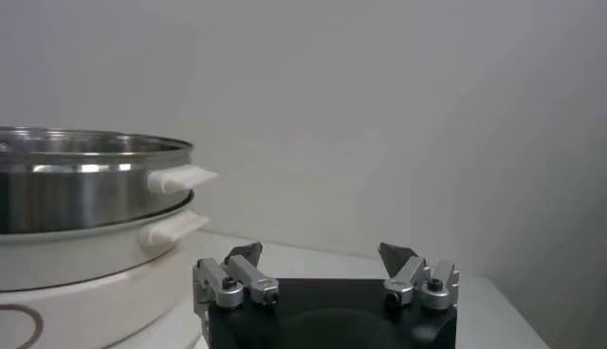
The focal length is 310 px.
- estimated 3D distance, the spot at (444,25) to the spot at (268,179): 45 cm
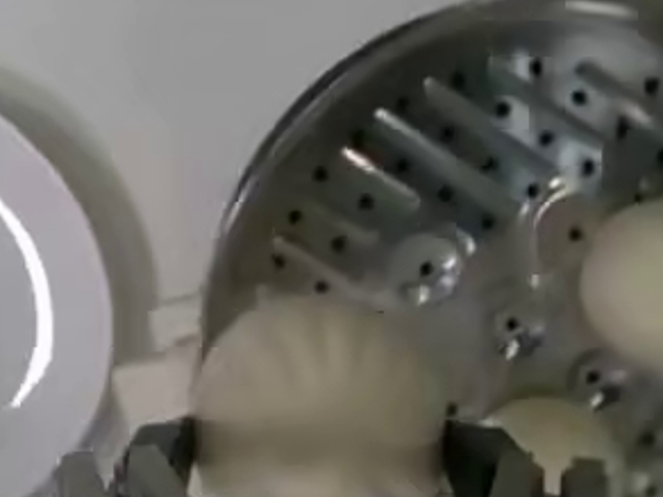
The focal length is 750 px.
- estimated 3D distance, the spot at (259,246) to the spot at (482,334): 12 cm
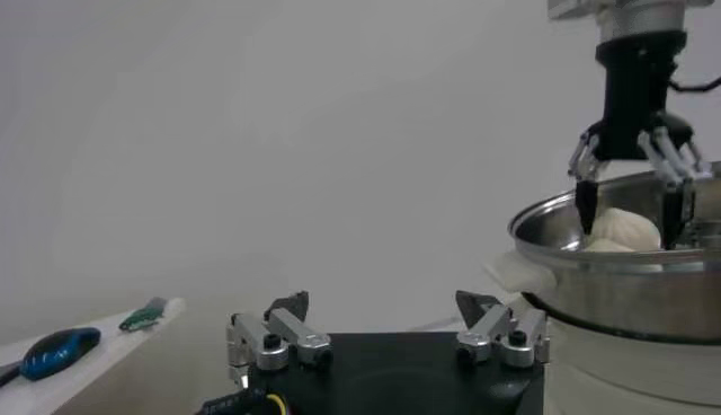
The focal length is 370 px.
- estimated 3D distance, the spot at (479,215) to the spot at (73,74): 72 cm
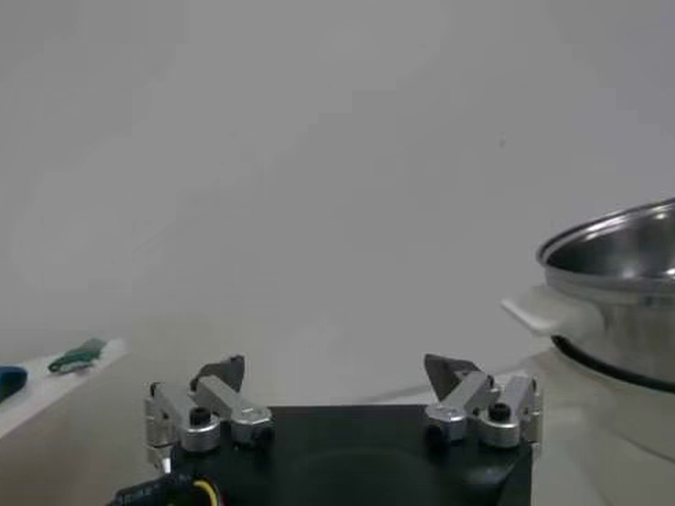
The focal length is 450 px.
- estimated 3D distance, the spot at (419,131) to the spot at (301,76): 18 cm
